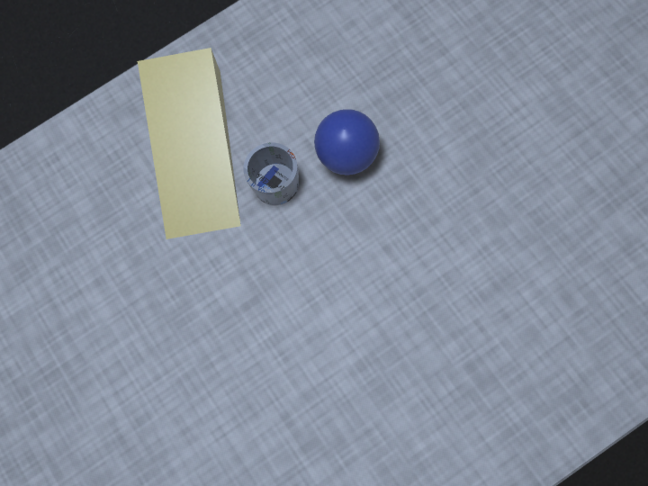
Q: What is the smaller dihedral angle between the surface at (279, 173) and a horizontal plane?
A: 0°
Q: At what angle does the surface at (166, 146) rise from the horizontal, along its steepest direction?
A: 15°
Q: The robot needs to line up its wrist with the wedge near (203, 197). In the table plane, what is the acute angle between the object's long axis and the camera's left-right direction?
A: 81°
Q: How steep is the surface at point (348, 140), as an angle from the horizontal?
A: 24°
